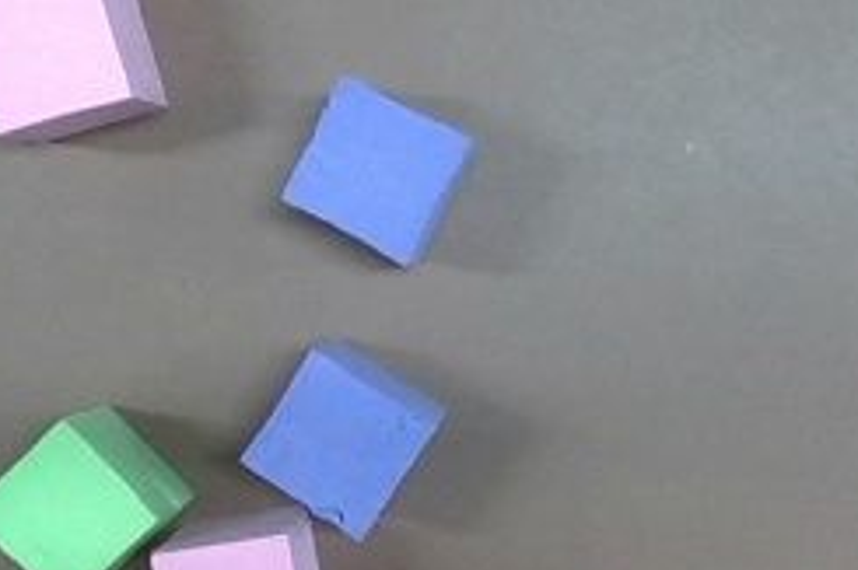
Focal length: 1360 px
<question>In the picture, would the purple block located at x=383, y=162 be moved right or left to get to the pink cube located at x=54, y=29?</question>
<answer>left</answer>
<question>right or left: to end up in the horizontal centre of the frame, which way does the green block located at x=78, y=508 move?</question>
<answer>right</answer>
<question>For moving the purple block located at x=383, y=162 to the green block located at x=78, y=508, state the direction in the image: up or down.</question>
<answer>down</answer>
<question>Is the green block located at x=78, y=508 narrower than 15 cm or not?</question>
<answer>yep</answer>
